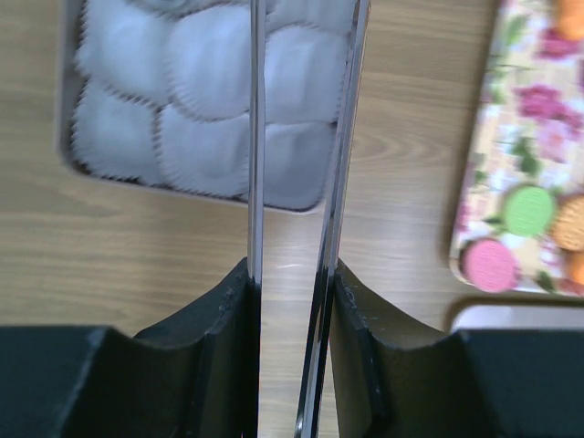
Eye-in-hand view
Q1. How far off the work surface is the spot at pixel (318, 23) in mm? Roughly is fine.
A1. Measured up from the work surface, the spot at pixel (318, 23) is at 22 mm.

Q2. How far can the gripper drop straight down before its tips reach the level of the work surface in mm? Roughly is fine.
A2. To bring its tips level with the work surface, the hand must descend 156 mm.

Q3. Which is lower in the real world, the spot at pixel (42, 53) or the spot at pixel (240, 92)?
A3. The one that's lower is the spot at pixel (42, 53).

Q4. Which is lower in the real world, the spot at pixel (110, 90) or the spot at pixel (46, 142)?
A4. Of the spot at pixel (110, 90) and the spot at pixel (46, 142), the spot at pixel (46, 142) is lower.

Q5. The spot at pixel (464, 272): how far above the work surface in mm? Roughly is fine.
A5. The spot at pixel (464, 272) is 15 mm above the work surface.

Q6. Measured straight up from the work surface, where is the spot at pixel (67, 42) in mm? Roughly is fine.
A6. Relative to the work surface, the height of the spot at pixel (67, 42) is 44 mm.

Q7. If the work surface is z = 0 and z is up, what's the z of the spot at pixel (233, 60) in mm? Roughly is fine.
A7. Measured up from the work surface, the spot at pixel (233, 60) is at 26 mm.

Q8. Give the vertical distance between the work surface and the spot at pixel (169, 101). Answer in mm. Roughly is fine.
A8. Measured up from the work surface, the spot at pixel (169, 101) is at 26 mm.

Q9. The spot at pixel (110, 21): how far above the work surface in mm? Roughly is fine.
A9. The spot at pixel (110, 21) is 34 mm above the work surface.

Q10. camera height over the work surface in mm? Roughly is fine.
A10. The camera is 299 mm above the work surface.

